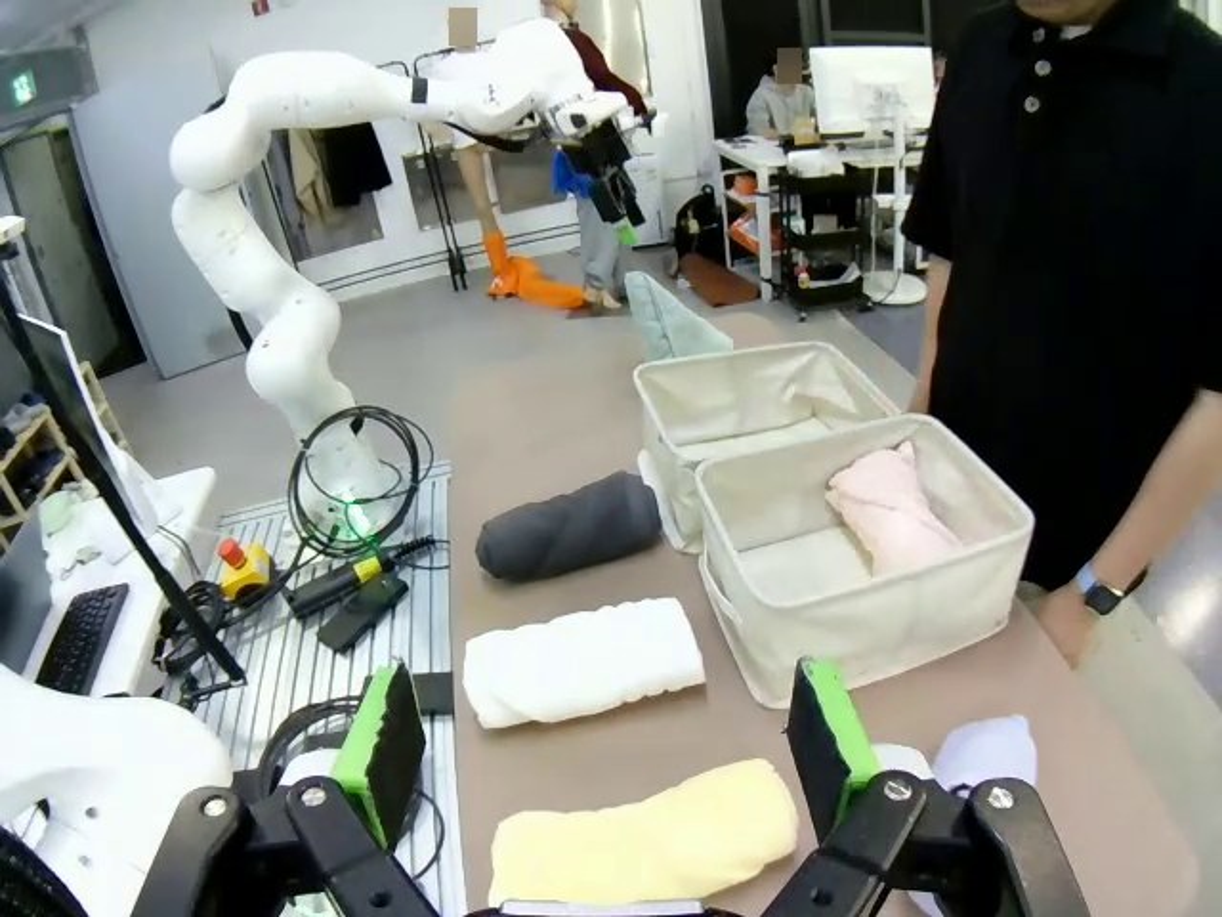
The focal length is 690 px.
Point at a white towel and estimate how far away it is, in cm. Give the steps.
Pixel: (583, 663)
Opposite edges: (467, 689), (694, 639)
Size in the image = √((694 - 467)² + (689 - 639)²) = 232 px
Actual size ≈ 21.2 cm
Depth = focal length · actual size / size in the image = 690 · 21.2 / 232 = 63.1 cm
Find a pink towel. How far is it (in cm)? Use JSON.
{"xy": [881, 501], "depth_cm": 69.0}
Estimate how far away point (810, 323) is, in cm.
318.1
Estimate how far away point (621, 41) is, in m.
3.680
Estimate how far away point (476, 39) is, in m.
3.319
